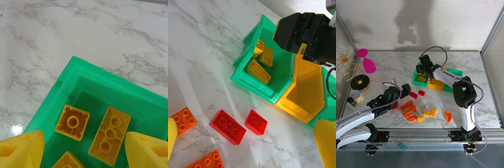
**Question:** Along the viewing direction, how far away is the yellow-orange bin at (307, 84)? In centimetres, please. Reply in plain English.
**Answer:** Around 43.1 centimetres.

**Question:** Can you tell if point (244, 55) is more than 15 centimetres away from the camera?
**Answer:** Yes.

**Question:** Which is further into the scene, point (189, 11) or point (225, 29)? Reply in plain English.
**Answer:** It would be point (225, 29).

